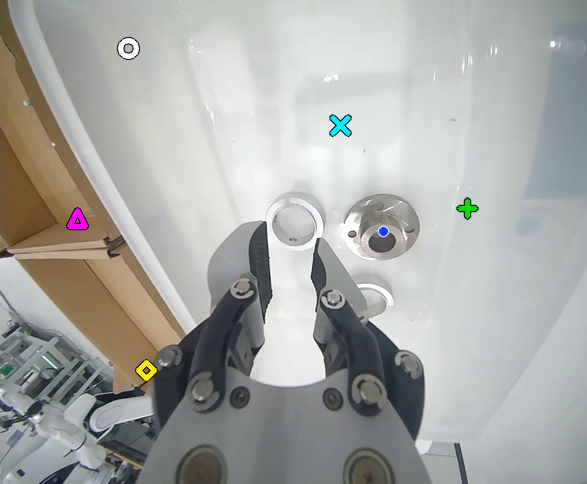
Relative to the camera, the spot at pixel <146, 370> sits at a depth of 41.4 cm.
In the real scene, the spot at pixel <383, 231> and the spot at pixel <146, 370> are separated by 49.9 cm, point to point.
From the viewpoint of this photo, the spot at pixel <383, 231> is 15.7 cm away.
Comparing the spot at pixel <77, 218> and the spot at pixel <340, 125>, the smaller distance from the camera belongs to the spot at pixel <340, 125>.
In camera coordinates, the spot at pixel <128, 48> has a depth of 14.9 cm.
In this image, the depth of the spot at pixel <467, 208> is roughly 15.2 cm.
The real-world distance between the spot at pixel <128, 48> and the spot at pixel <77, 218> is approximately 22.3 cm.
